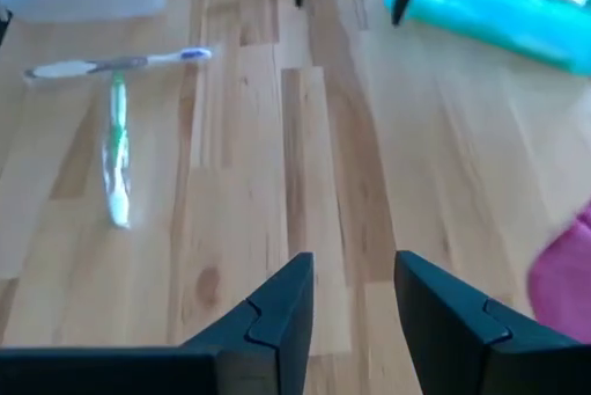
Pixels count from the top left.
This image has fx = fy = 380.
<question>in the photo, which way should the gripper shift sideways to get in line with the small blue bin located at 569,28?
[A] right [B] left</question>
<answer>[A] right</answer>
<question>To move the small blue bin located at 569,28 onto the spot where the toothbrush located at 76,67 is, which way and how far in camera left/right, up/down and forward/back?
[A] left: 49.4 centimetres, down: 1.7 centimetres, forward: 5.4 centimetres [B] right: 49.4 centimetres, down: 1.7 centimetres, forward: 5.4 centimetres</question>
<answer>[A] left: 49.4 centimetres, down: 1.7 centimetres, forward: 5.4 centimetres</answer>
